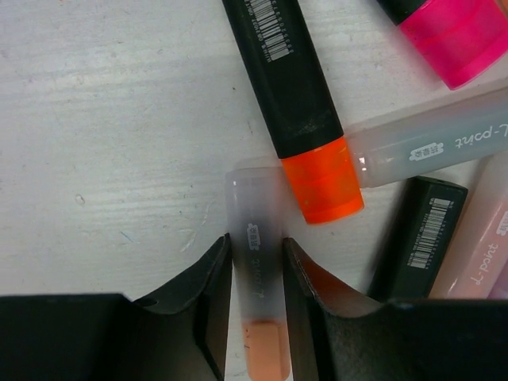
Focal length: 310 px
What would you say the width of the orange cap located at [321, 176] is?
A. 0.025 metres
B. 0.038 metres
A
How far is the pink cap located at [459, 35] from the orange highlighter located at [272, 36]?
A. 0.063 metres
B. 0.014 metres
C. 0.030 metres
A
